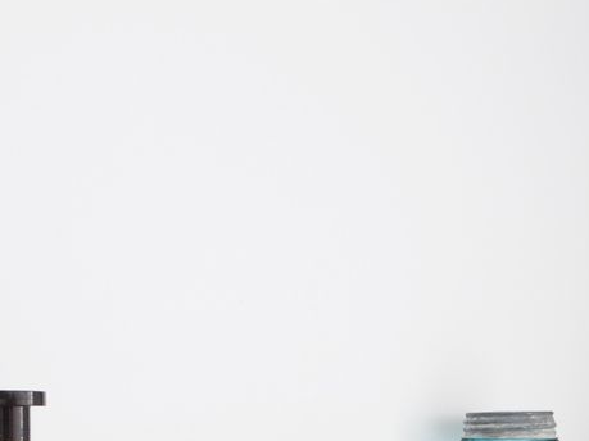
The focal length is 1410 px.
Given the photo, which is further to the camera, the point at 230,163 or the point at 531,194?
the point at 531,194

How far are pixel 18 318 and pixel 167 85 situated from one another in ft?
0.64

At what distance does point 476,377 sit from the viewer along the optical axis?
1147mm

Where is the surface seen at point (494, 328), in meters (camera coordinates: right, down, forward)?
(0.17, 0.09, 1.17)

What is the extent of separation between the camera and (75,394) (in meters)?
0.94

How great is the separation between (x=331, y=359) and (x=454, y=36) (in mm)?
296

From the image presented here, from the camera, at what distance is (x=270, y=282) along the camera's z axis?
3.39ft

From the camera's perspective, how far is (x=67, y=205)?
3.10 ft

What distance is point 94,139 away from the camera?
96cm

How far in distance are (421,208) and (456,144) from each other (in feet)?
0.22

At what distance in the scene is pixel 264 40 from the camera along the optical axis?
105cm

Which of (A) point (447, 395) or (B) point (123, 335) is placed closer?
(B) point (123, 335)

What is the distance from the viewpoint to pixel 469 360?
1.14 m

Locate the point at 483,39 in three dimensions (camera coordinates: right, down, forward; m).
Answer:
(0.16, -0.15, 1.18)

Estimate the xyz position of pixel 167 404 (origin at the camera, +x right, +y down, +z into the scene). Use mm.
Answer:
(-86, 125, 971)

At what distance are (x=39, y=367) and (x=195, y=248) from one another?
142 mm

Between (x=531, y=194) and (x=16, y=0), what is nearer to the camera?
(x=16, y=0)

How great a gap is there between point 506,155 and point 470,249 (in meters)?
0.09

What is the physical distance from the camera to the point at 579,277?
1.24 m

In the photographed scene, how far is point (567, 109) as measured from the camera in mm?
1241

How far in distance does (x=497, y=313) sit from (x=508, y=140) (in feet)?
0.49
